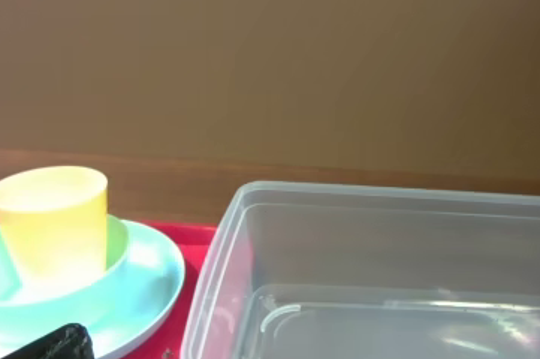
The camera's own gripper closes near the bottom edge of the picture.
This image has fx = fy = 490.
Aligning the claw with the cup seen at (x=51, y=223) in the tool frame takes 18.2 cm to the left and 9.3 cm down.
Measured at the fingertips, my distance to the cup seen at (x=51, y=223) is 28.7 cm.
